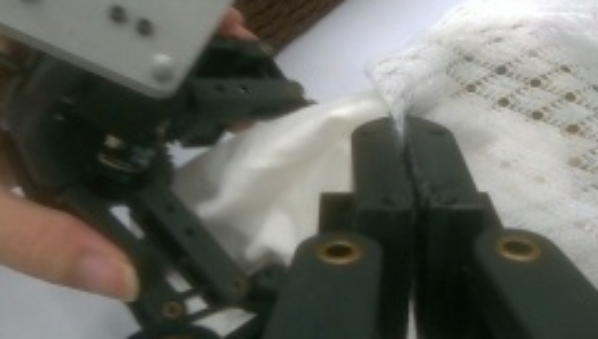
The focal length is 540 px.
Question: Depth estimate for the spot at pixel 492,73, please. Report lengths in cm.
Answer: ~15.0 cm

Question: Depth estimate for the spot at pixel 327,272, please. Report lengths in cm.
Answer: ~6.8 cm

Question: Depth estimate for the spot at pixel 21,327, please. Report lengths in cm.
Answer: ~31.0 cm

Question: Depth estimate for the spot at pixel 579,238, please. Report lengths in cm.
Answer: ~13.1 cm

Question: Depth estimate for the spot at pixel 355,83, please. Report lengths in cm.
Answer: ~35.3 cm

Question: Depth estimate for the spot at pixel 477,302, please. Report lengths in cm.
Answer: ~6.9 cm

